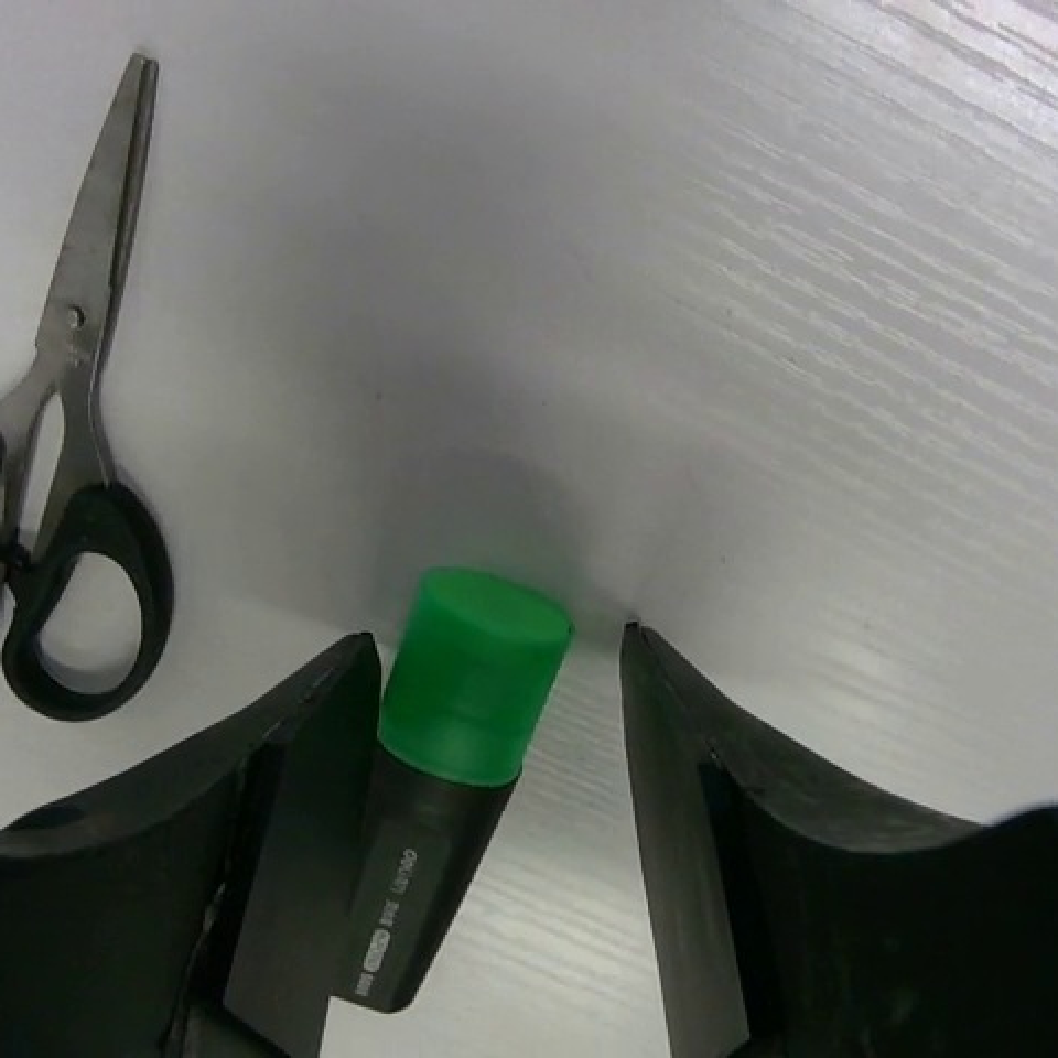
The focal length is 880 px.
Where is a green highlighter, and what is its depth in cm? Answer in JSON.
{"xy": [483, 651], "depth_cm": 13.0}
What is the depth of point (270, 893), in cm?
8.7
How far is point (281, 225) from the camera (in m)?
0.127
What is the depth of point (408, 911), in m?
0.143
